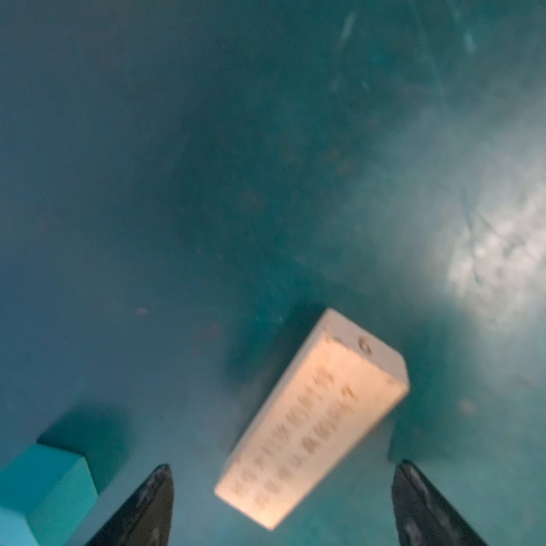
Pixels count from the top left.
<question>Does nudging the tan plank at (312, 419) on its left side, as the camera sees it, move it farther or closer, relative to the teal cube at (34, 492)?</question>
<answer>farther</answer>
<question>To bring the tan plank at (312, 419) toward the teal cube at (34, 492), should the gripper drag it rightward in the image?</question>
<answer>no</answer>
